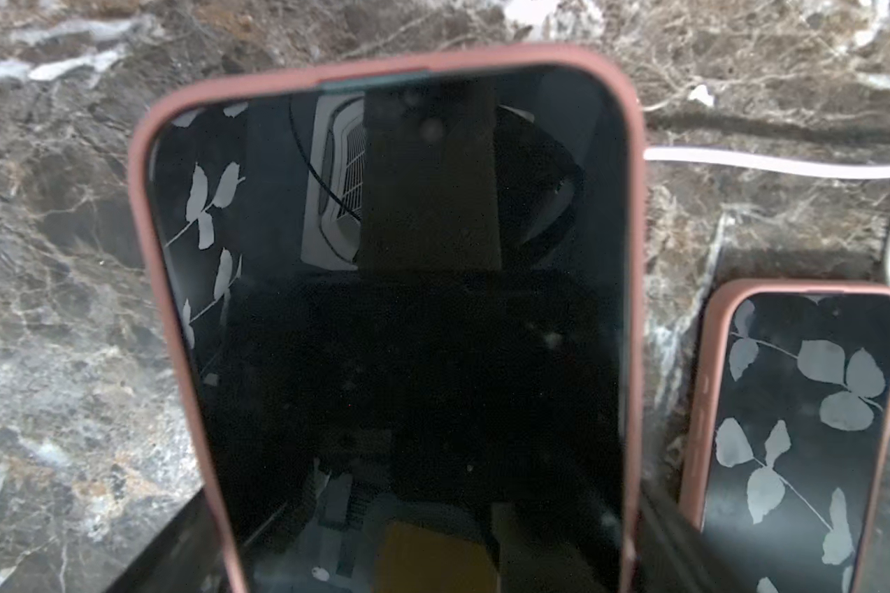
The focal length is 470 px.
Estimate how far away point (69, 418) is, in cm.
14.9
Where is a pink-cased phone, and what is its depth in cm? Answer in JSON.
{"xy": [802, 344], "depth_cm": 16.5}
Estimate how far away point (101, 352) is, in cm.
14.7
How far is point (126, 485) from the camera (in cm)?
15.4
